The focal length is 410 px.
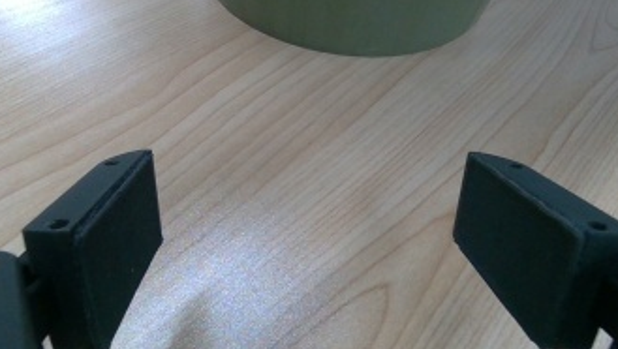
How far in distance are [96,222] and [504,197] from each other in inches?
3.31

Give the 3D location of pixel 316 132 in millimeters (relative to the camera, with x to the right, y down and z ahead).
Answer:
(3, -17, 170)

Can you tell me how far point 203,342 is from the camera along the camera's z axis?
118 millimetres

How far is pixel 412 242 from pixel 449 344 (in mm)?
35

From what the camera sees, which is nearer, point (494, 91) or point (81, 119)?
point (81, 119)

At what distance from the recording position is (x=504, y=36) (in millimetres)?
222

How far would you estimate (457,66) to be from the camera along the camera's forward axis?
204 millimetres

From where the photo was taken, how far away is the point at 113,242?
0.080 meters

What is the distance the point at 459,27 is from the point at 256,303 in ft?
0.552

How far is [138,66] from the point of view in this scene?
0.603ft

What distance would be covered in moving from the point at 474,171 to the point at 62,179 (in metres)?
0.139

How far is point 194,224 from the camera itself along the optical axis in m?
0.140

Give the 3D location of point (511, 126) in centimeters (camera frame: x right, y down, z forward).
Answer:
(8.8, -2.1, 18.3)

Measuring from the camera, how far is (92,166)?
0.150 metres

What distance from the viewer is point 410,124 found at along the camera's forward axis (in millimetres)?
178

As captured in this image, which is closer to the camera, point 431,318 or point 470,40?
point 431,318

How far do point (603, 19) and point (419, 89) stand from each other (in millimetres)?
132

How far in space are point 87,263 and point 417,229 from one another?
11.0cm

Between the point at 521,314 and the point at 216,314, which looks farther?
the point at 216,314

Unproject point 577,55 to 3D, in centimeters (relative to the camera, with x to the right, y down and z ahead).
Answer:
(13.7, -6.1, 21.8)

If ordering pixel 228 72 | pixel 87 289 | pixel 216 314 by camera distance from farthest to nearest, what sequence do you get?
1. pixel 228 72
2. pixel 216 314
3. pixel 87 289

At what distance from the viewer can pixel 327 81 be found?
189mm

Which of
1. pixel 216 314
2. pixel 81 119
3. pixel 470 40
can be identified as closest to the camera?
pixel 216 314
